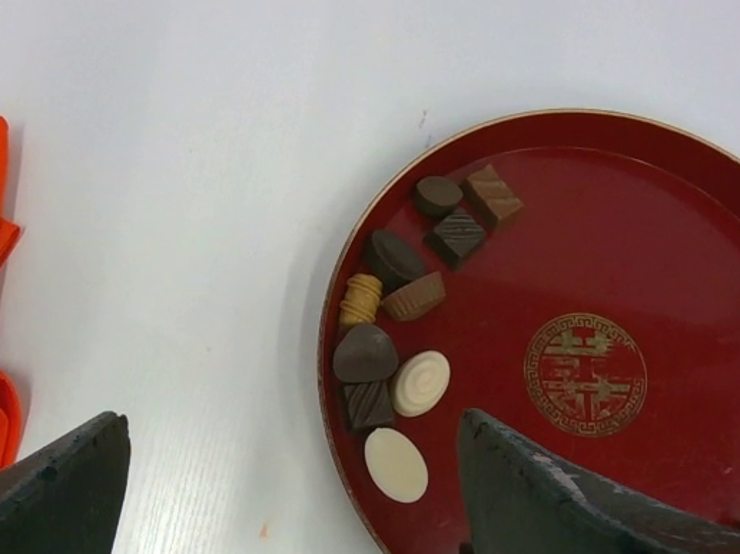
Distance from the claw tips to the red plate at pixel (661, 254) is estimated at 31.2 cm.
